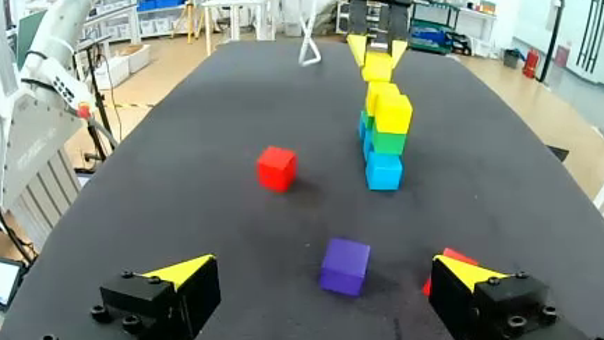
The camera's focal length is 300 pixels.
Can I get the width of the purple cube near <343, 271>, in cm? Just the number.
2.8
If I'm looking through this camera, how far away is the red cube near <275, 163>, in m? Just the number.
0.280
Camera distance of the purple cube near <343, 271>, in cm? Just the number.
18.9
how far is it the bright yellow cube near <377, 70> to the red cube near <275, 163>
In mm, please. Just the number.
155
